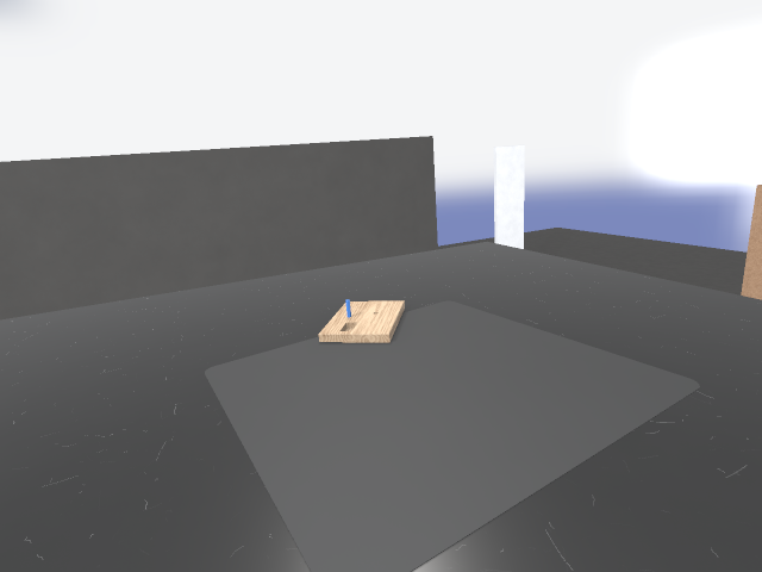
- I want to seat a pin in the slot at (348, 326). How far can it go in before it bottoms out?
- ~0.6 cm.
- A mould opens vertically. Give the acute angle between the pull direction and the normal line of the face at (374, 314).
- ~0 degrees.
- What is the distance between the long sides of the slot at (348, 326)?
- ~1.2 cm.
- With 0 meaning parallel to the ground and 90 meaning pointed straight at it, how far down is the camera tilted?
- ~15 degrees.
